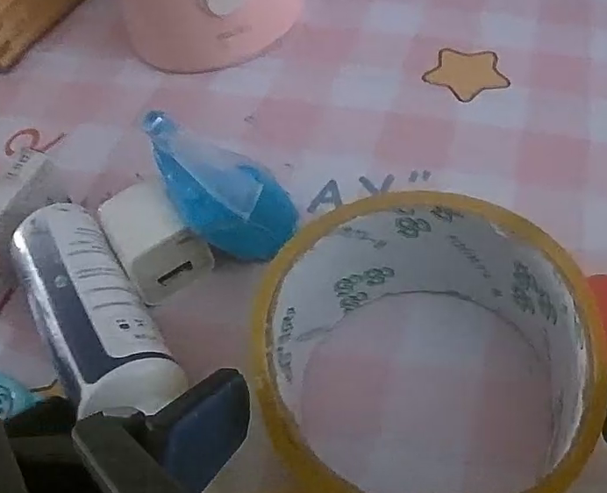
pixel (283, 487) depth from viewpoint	17.0 cm
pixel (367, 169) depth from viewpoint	23.3 cm
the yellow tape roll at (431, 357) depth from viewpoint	18.6 cm
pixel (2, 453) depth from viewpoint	7.9 cm
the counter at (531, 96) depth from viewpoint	24.6 cm
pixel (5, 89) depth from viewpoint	30.2 cm
